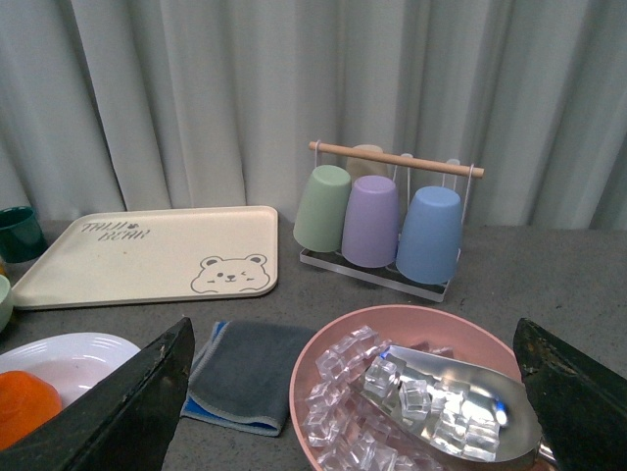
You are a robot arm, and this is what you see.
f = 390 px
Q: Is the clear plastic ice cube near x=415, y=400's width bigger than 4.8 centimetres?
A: No
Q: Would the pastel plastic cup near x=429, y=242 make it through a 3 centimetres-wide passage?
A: No
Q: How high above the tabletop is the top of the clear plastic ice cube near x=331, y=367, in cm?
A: 8.1 centimetres
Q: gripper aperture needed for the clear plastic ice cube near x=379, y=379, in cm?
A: 2.5 centimetres
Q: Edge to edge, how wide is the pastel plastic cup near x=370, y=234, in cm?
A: 6.9 centimetres
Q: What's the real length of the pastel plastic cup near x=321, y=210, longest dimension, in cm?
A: 12.2 centimetres
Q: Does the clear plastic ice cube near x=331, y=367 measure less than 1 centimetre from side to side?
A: No
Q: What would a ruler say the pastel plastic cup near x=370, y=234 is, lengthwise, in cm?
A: 12.3 centimetres
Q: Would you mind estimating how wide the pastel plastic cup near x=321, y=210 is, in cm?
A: 6.7 centimetres
